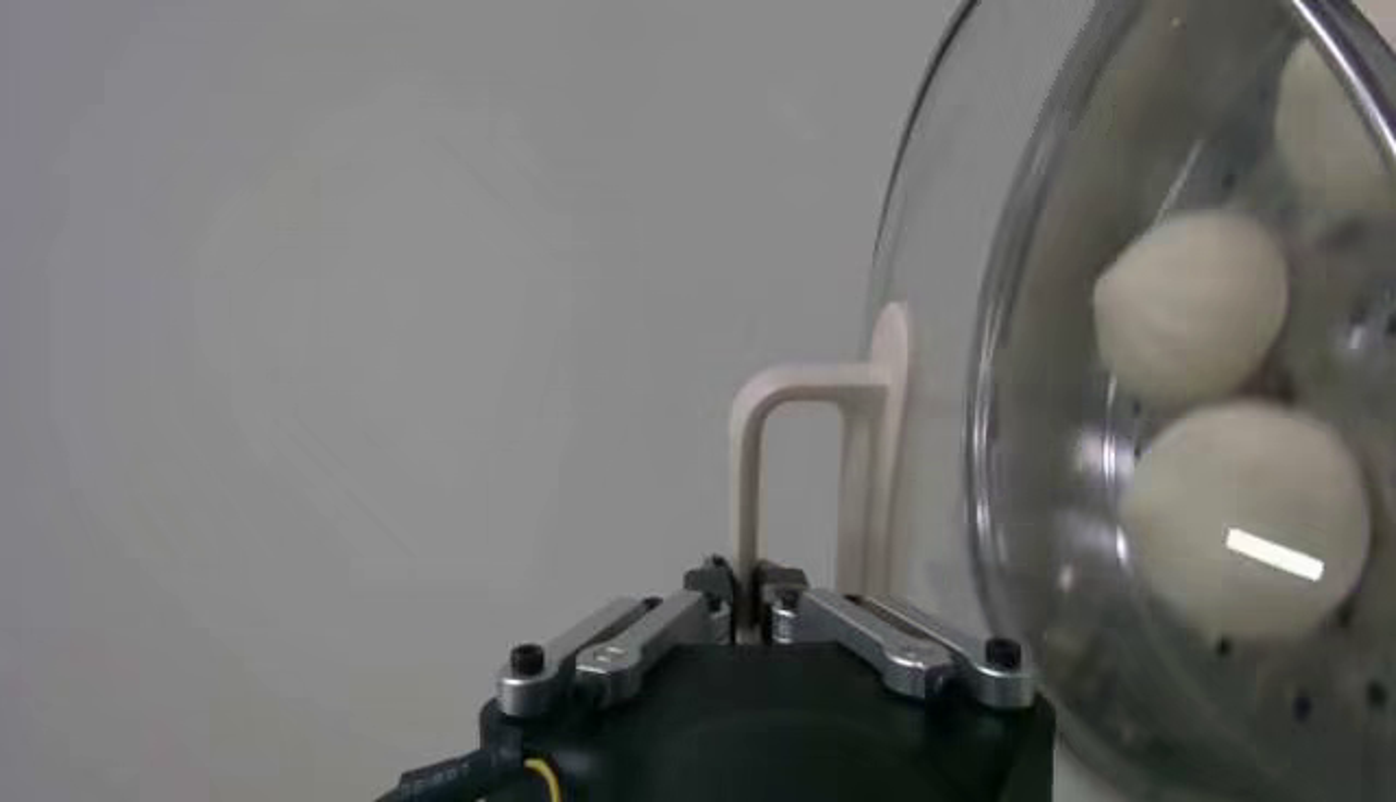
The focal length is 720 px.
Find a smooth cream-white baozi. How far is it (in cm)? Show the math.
Location: (1189, 301)
Edges: (1189, 214), (1189, 402)
Size in the image = 402 - 214 = 188 px
Real size: about 7.2 cm
Depth = focal length * real size / size in the image = 720 * 7.2 / 188 = 27.6 cm
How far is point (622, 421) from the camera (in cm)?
54.1
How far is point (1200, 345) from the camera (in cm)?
26.5
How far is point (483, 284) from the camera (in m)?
0.52
